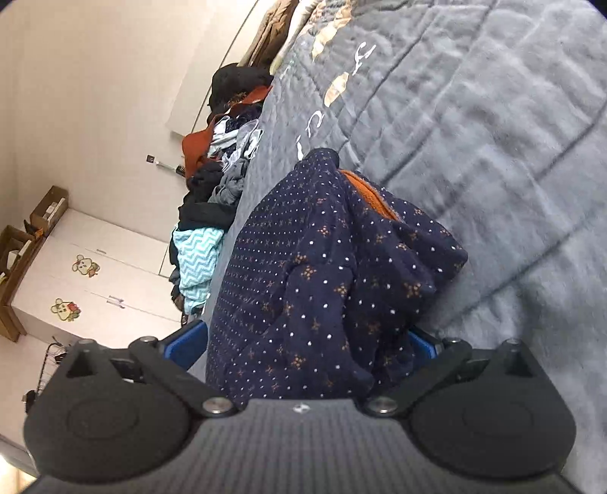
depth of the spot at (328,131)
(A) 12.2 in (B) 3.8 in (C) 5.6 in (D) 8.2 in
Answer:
A
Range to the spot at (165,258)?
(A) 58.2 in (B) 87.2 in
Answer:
B
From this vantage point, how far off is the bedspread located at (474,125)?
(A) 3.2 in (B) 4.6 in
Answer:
B
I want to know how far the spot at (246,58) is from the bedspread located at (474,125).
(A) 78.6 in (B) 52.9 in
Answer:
B
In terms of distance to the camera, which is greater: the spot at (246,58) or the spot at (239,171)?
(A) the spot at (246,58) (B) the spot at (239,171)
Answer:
A
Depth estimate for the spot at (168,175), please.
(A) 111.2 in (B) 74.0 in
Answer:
B
